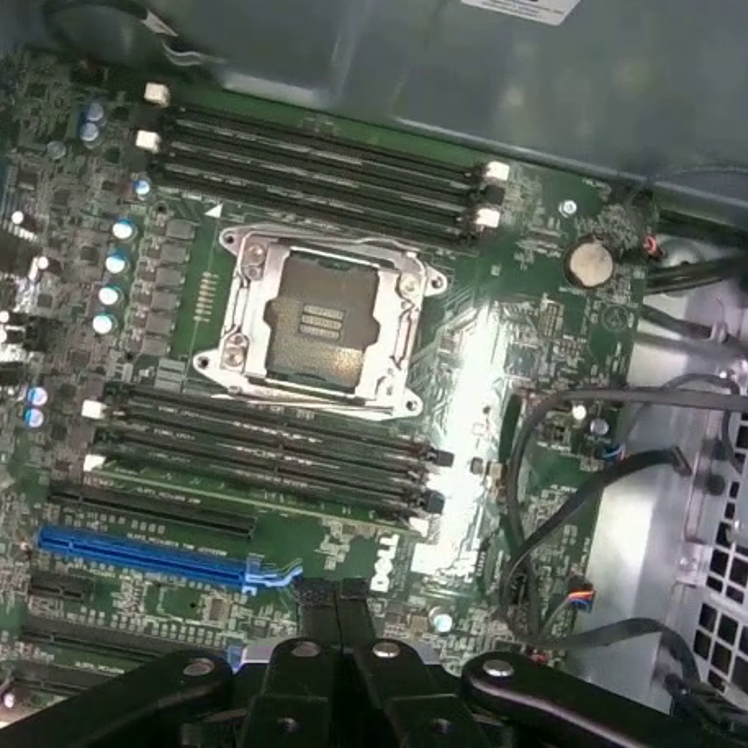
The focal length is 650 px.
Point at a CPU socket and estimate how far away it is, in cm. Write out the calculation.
Location: (323, 310)
Opposite edges: (307, 406), (332, 238)
Size in pixels = sqrt((332 - 307)**2 + (406 - 238)**2) = 170 px
True size ~ 7.5 cm
Distance from the camera = focal length * true size / size in pixels = 650 * 7.5 / 170 = 28.7 cm
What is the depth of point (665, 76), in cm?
19.9
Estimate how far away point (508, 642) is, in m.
0.292
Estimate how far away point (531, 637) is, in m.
0.287
